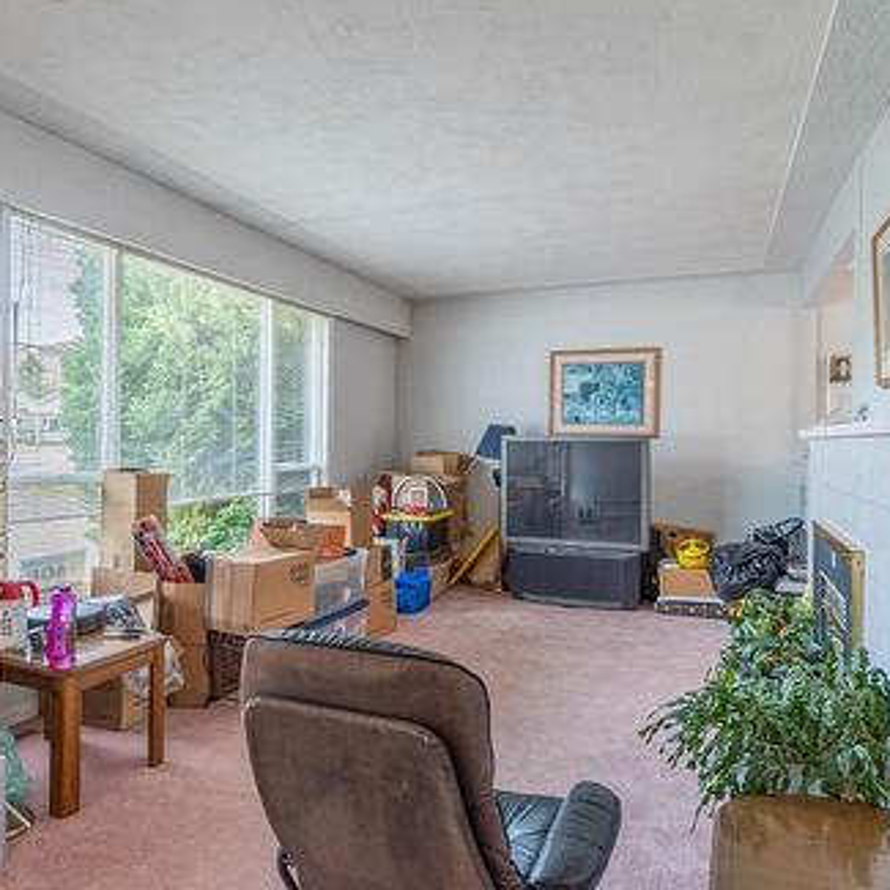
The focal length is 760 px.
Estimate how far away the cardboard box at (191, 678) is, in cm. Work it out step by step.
Opposite edges: (193, 644), (188, 707)
True size ~ 29.4 cm
Size in pixels = sqrt((193 - 188)**2 + (707 - 644)**2) = 63 px
Depth = focal length * true size / size in pixels = 760 * 29.4 / 63 = 354.7 cm
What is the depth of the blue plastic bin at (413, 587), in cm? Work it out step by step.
Opposite edges: (413, 567), (413, 614)
True size ~ 33.4 cm
Size in pixels = 614 - 567 = 47 px
Depth = focal length * true size / size in pixels = 760 * 33.4 / 47 = 540.1 cm
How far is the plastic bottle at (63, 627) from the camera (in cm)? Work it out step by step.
Opposite edges: (62, 585), (59, 670)
True size ~ 28.8 cm
Size in pixels = sqrt((62 - 59)**2 + (670 - 585)**2) = 85 px
Depth = focal length * true size / size in pixels = 760 * 28.8 / 85 = 257.5 cm
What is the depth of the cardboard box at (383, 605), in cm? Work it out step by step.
Opposite edges: (383, 581), (382, 636)
True size ~ 35.0 cm
Size in pixels = sqrt((383 - 382)**2 + (636 - 581)**2) = 55 px
Depth = focal length * true size / size in pixels = 760 * 35.0 / 55 = 483.6 cm
